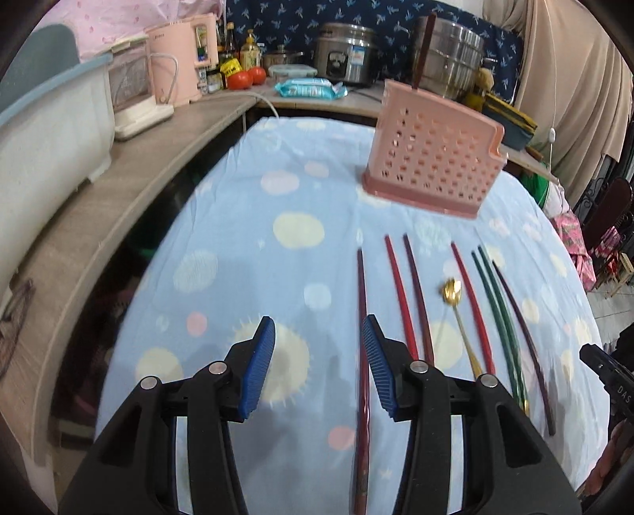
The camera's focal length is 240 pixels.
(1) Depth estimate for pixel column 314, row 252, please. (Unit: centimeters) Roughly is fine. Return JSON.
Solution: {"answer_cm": 24}
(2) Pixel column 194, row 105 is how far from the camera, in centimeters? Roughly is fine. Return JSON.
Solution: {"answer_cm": 45}
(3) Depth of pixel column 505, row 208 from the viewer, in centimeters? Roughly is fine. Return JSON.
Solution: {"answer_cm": 35}
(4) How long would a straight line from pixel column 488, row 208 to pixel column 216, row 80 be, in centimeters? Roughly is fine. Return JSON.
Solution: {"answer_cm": 87}
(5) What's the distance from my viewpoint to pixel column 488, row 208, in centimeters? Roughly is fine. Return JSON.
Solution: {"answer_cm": 34}
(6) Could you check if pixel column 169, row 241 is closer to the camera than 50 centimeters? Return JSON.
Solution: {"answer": true}
